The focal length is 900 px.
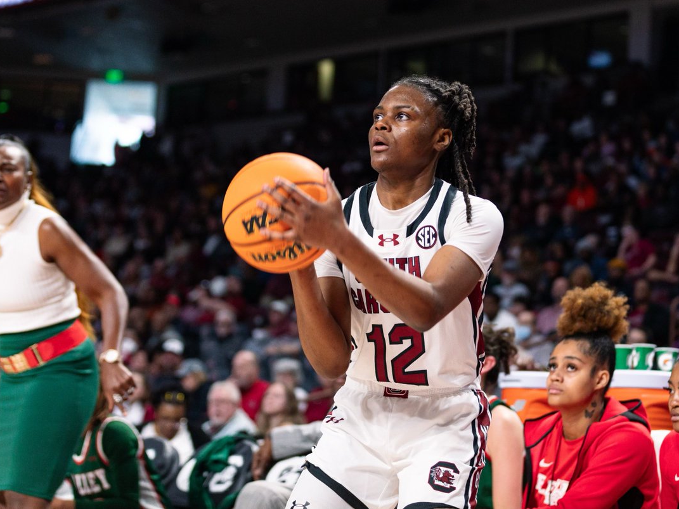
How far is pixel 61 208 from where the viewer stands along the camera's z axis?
19.0 metres

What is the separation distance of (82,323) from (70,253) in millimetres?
488

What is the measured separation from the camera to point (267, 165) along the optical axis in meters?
2.31

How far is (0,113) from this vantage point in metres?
22.3

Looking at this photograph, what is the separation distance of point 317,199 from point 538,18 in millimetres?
14994

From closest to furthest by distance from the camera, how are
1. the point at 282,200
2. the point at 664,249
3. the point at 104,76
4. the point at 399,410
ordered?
the point at 282,200 → the point at 399,410 → the point at 664,249 → the point at 104,76

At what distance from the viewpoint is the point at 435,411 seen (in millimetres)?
2553

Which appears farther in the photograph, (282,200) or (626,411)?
(626,411)

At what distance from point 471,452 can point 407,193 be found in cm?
78

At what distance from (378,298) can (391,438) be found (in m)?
0.51

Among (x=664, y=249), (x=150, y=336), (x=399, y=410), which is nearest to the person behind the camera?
(x=399, y=410)

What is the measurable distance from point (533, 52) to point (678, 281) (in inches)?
320

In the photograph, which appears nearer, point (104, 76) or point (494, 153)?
point (494, 153)

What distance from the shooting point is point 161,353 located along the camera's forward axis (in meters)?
10.1

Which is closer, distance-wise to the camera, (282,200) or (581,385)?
(282,200)

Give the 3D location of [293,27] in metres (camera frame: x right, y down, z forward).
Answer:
(-0.92, -4.49, 17.89)

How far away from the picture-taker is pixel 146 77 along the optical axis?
22462 mm

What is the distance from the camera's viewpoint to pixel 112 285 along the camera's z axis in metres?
3.79

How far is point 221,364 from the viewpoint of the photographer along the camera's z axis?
10795 mm

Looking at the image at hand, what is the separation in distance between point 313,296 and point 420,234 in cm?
36

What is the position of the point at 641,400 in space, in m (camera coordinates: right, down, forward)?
(1.43, 0.69, 4.24)

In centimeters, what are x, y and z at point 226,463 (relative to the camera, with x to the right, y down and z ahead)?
(-67, 123, 532)

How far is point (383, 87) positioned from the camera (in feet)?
57.7
